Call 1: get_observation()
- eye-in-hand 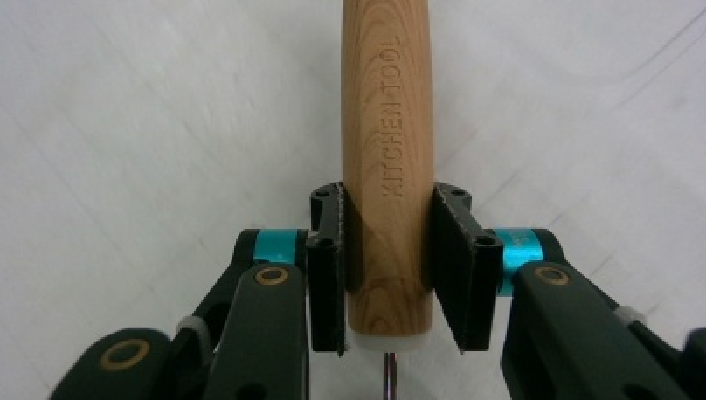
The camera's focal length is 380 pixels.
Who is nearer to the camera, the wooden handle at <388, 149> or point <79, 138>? The wooden handle at <388, 149>
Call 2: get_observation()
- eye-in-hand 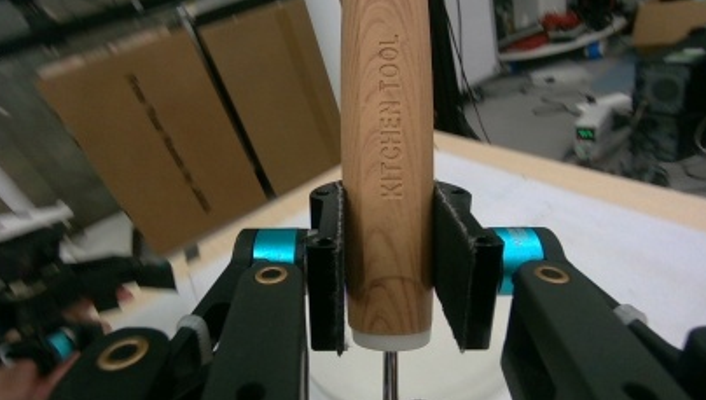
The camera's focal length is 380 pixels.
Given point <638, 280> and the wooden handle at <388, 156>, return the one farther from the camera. Point <638, 280>
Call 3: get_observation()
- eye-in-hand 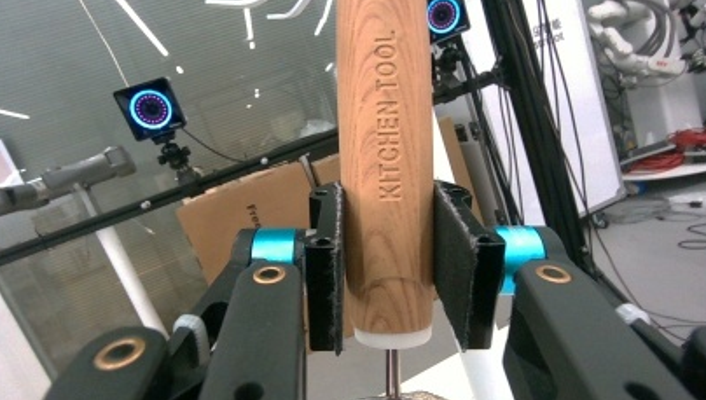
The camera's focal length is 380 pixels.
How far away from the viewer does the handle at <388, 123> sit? Around 0.092 m
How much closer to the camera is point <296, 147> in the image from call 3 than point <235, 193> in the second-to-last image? 0.910 m
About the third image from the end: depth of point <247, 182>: Around 0.133 m
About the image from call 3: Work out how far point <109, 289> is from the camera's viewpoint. Around 2.545 m
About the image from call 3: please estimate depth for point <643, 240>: Around 1.871 m
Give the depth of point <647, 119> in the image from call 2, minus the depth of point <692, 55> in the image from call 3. -0.917 m
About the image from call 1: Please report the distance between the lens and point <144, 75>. Around 0.142 m
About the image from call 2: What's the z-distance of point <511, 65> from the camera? Around 2.684 m
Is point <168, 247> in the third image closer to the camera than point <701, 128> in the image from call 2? No
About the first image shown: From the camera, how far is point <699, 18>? Around 0.128 m
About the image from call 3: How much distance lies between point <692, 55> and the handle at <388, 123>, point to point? Around 3.108 m
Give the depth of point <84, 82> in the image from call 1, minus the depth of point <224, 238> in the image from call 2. -0.426 m
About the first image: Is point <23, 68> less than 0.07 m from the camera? No
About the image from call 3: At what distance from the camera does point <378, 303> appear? Around 0.095 m
